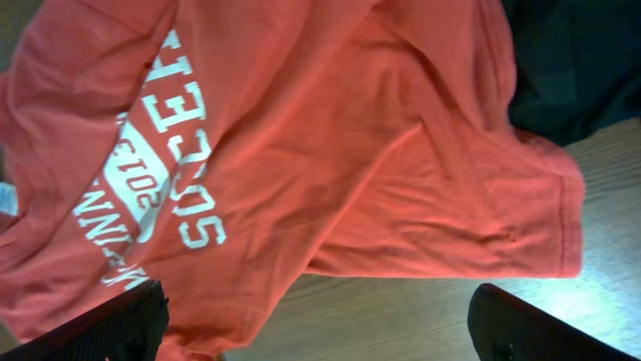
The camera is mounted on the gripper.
Say the move that gets the fingers lined up with the dark garment at (577,35). Give it in inches.
7.6 inches right and 2.7 inches up

How far from the tips of my gripper is the red fabric at (312,150), in inches?
8.4 inches

Range to the dark garment at (577,35), in inches?
9.4 inches

